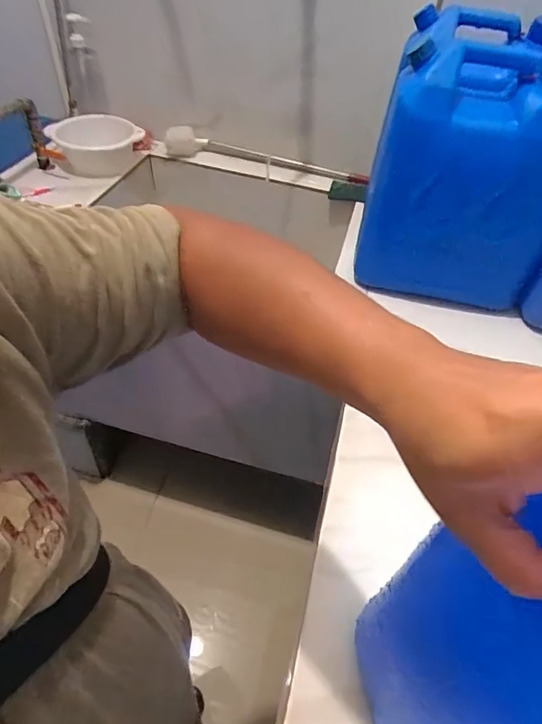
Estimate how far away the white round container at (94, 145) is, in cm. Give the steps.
Edge pixels: (44, 133), (145, 133)
Real span ≈ 26.6 cm
Span in the image = 145 - 44 = 101 px
Focal length ≈ 450 px
Distance from the camera = focal length · real span / span in the image = 450 · 26.6 / 101 = 118.5 cm
